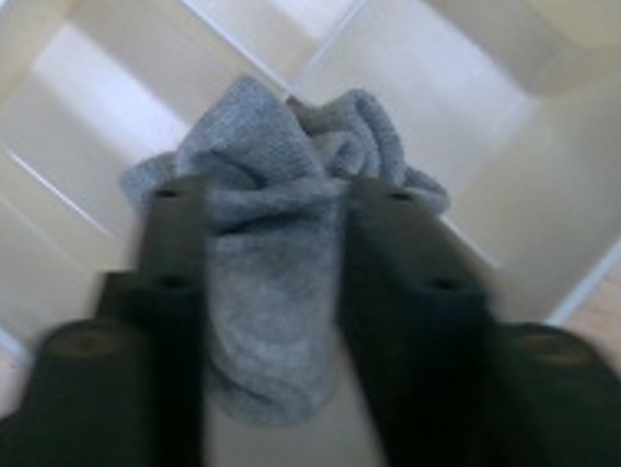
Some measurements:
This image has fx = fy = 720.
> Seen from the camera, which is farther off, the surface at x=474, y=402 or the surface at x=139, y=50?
The surface at x=139, y=50
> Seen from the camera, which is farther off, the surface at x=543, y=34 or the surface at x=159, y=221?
The surface at x=543, y=34
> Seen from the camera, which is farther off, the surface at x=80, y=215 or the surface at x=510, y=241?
The surface at x=80, y=215
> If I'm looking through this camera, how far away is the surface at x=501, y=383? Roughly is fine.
71 mm
